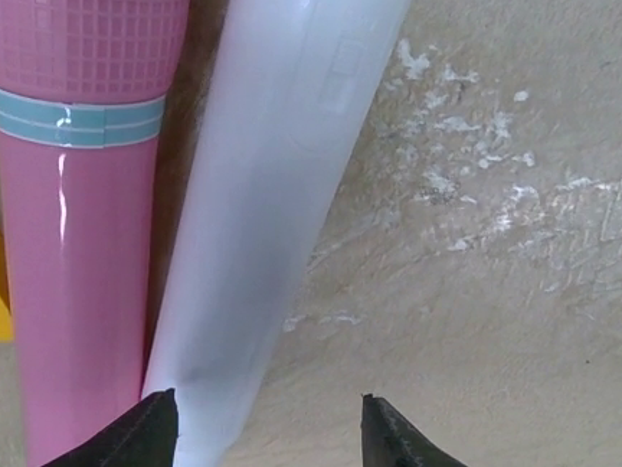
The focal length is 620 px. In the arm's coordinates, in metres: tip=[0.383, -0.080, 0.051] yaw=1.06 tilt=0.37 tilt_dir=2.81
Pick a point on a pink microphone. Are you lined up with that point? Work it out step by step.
Pink microphone: pixel (74, 15)
Where the gripper would land: (275, 366)
Offset right in the picture ≈ -0.032 m
Offset up in the picture ≈ 0.084 m
Picture right, in the arm's axes = (cos(yaw), sin(yaw)) = (cos(1.06), sin(1.06)) = (0.489, 0.872)
Picture up, in the arm's axes = (-sin(yaw), cos(yaw)) = (-0.872, 0.489)
Move = offset right · picture right + offset up · picture up = -0.032 · (0.489, 0.872) + 0.084 · (-0.872, 0.489) = (-0.089, 0.013) m
New position = tip + move = (0.383, -0.080) + (-0.089, 0.013) = (0.294, -0.067) m
Length of the move = √((-0.089)² + 0.013²) = 0.090 m
Lined up (within 0.02 m)? 0.090 ≥ 0.02, so no
